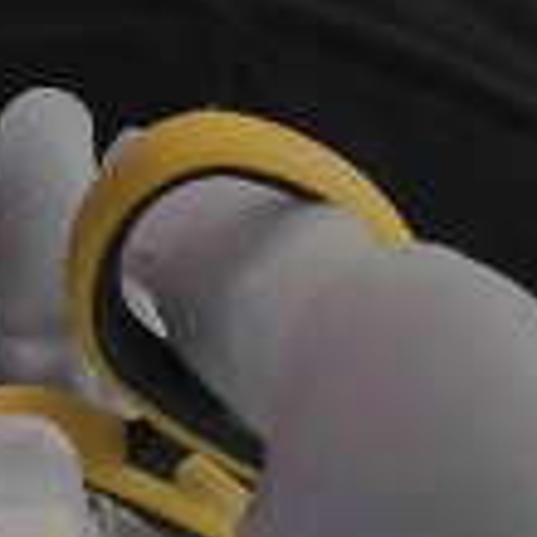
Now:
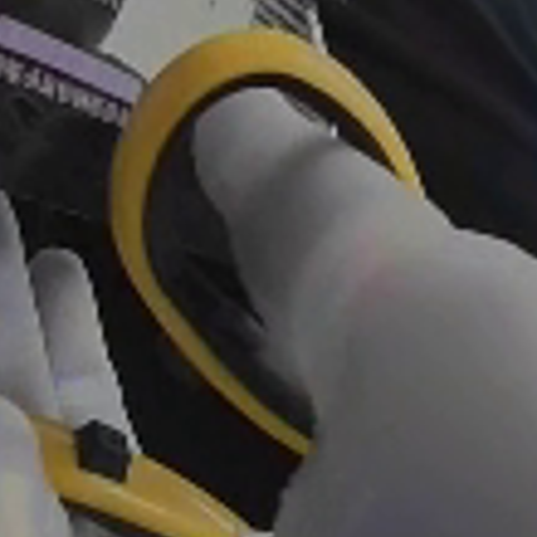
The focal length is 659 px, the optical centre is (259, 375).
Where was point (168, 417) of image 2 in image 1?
hidden
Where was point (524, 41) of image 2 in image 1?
out of view
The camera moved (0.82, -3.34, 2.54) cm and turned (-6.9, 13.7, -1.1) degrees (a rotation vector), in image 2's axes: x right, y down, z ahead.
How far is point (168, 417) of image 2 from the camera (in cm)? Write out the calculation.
In image 1: hidden, so can't triangulate
Depth by eye ≈ 66.2 cm
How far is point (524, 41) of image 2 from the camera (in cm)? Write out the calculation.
In image 1: out of view, so can't triangulate
Depth by eye ≈ 137.5 cm
